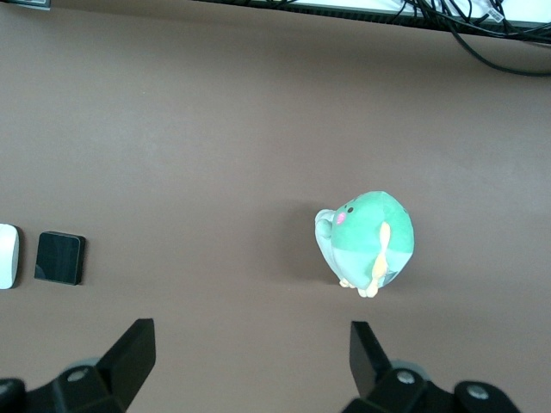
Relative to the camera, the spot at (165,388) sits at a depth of 584 millimeters.
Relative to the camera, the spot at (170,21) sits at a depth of 562 millimeters.
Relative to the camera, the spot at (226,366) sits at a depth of 581 millimeters.
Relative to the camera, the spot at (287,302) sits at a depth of 575 millimeters.
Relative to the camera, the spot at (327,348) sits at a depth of 577 millimeters.
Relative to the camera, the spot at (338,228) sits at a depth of 426 millimeters.
